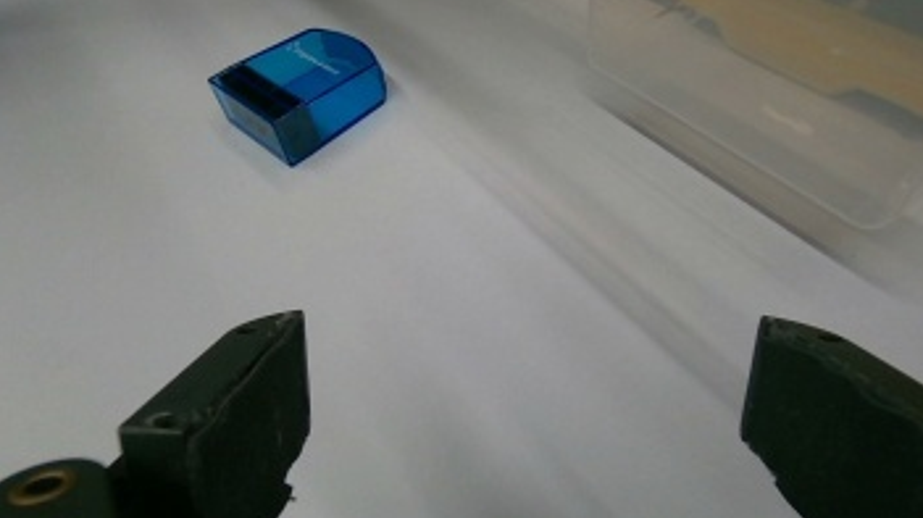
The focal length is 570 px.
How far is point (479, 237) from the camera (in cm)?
19.6
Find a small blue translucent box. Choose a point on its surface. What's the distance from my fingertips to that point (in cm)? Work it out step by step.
Where the fingertips would meet: pixel (514, 343), depth ≈ 11.2 cm
Small blue translucent box: pixel (301, 90), depth ≈ 22.8 cm
Ahead = object depth − fingertip depth = 22.8 − 11.2 = 11.6 cm
Right of the fingertips ≈ -7.6 cm
Down from the fingertips ≈ -9.3 cm
Straight-line distance = √(ahead² + right² + down²) = √(11.6² + (-7.6)² + (-9.3)²) = 16.7 cm
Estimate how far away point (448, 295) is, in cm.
18.3
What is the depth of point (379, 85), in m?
0.240
